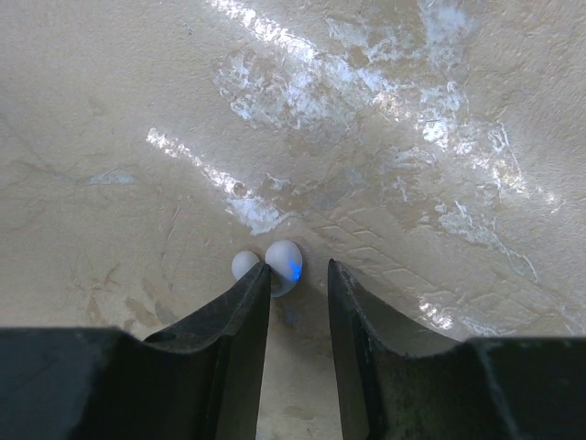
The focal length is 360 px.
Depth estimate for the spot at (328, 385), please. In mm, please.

It's roughly 163 mm from the lens.

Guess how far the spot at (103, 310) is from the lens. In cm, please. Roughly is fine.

About 18 cm from the camera.

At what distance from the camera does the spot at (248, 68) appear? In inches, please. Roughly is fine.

Somewhere near 6 in.

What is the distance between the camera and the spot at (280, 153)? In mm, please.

Its depth is about 147 mm.

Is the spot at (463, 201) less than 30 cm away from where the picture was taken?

Yep.

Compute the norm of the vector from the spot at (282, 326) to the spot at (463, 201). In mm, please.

About 93 mm apart.

